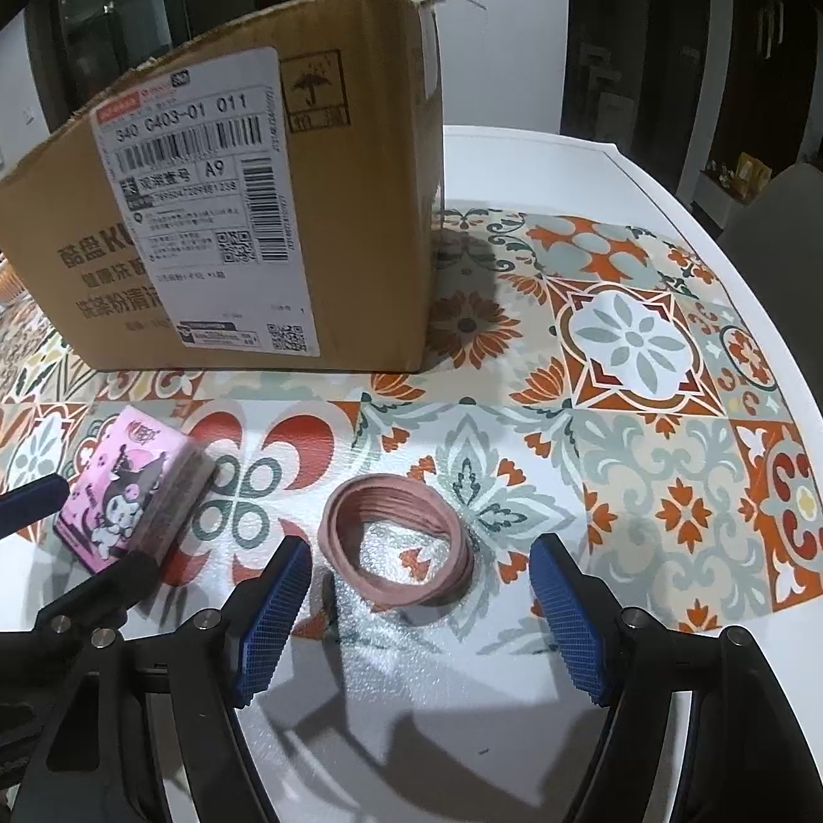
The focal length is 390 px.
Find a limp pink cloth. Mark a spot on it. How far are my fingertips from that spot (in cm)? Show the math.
Where the fingertips would meet: pixel (422, 543), depth: about 12.9 cm
Limp pink cloth: pixel (369, 498), depth: about 13.2 cm
Forward = object depth - fingertip depth = 13.2 - 12.9 = 0.3 cm
Right of the fingertips: about -1.8 cm
Down from the fingertips: about -1.5 cm
Straight-line distance = sqrt(forward^2 + right^2 + down^2) = sqrt(0.3^2 + (-1.8)^2 + (-1.5)^2) = 2.4 cm
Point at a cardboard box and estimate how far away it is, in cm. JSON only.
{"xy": [351, 109], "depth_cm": 7.2}
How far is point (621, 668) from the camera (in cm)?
6.3
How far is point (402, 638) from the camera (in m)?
0.11
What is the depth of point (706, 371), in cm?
16.5
